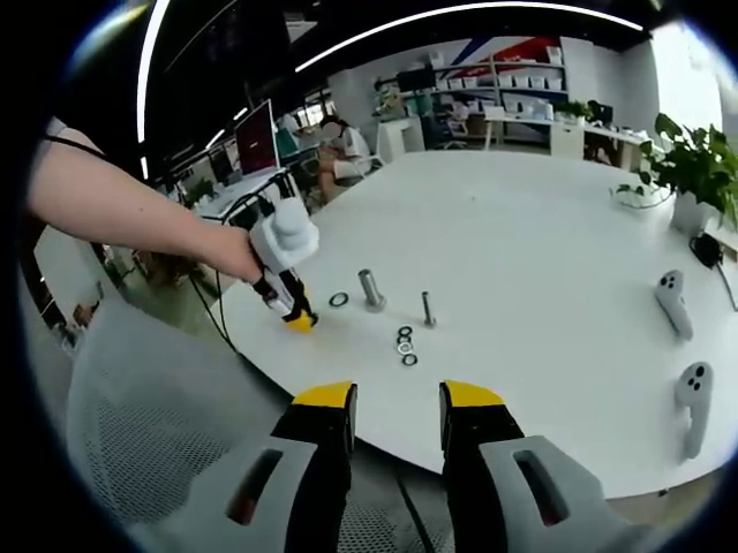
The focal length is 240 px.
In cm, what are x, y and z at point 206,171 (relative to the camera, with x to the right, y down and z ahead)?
(-359.2, -212.6, 351.9)

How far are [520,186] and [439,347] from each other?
0.577 meters

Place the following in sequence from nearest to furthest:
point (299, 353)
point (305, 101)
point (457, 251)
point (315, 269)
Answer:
point (299, 353), point (457, 251), point (315, 269), point (305, 101)

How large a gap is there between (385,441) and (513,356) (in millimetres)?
178

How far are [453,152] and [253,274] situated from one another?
1079mm

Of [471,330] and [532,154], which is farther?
[532,154]

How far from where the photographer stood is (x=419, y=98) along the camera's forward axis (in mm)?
3380

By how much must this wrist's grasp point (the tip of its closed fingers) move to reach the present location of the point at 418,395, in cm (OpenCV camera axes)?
(2.3, 7.9, 12.6)

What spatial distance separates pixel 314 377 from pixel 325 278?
0.715ft

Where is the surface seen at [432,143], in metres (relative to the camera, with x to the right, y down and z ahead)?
(0.790, -2.343, 3.747)

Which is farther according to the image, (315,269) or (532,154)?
(532,154)

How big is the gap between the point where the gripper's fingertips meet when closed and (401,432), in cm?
14.6

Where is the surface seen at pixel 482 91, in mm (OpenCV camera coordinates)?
(1926, -3785, 3603)

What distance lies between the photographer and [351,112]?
428.5 centimetres

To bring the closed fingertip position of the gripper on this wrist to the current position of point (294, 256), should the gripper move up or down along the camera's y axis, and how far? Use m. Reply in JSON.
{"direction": "up", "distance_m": 0.081}

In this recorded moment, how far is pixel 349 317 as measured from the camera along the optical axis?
37.6 cm

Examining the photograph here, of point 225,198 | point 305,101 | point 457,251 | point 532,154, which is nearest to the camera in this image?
point 457,251

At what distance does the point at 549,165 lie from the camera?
0.723 meters

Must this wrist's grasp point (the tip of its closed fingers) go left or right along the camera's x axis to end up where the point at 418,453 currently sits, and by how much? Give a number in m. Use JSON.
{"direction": "right", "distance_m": 0.020}

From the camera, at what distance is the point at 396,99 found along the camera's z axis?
3.559 m

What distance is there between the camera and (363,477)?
18.9 cm

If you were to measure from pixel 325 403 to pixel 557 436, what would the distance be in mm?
243

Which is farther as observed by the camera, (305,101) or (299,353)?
(305,101)

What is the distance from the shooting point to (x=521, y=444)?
53mm

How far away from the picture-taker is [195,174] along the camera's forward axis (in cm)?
335.9

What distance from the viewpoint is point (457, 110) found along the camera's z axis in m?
3.699

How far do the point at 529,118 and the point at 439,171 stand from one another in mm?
2399
